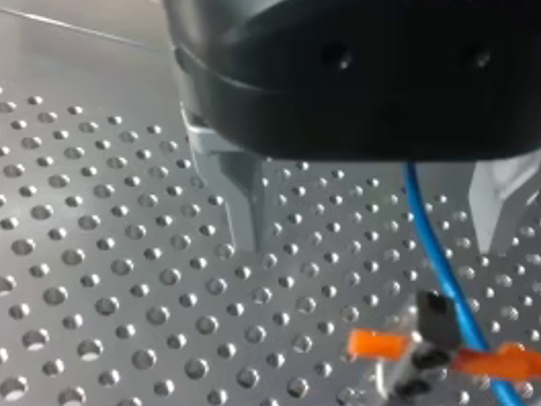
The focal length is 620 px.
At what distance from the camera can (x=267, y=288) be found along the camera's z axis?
276 millimetres

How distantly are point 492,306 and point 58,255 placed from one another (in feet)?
0.65

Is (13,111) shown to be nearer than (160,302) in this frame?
No

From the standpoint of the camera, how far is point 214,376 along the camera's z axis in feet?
0.80

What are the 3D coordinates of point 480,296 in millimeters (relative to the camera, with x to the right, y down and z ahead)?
(102, 46, 296)

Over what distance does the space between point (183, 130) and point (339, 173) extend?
0.283 feet

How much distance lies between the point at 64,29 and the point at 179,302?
199 millimetres

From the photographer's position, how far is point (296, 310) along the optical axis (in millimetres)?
270

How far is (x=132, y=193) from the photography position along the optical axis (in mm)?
299

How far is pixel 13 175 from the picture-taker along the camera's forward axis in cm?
29.6

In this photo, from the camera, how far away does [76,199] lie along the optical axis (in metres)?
0.29

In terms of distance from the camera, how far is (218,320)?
0.26m

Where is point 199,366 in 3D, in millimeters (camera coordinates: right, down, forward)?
(-27, 63, 245)

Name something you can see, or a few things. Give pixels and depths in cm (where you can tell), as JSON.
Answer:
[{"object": "fork clip", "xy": [437, 339], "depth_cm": 7.0}, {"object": "perforated table", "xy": [37, 281], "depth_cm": 25.8}, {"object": "blue cable", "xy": [437, 259]}]

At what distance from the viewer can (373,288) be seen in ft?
0.94

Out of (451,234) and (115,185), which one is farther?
(451,234)

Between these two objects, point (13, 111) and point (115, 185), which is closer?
point (115, 185)
